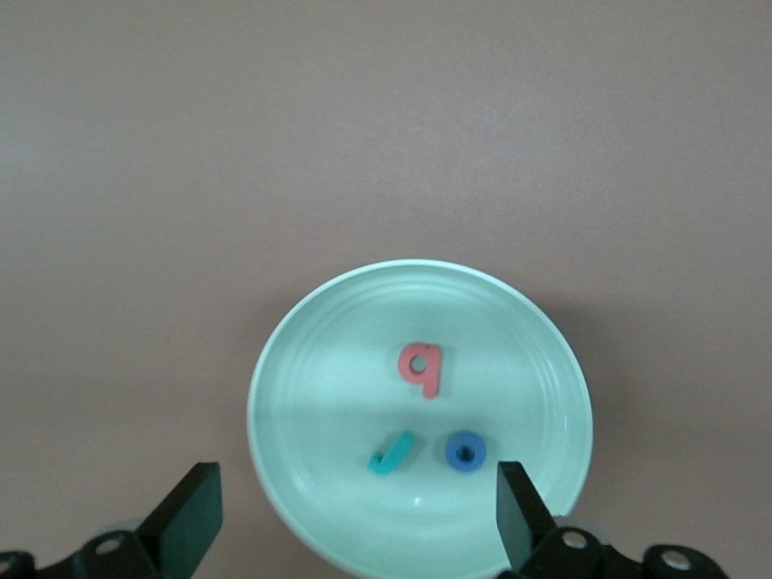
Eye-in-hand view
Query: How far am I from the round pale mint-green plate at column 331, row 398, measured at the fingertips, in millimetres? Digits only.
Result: 129
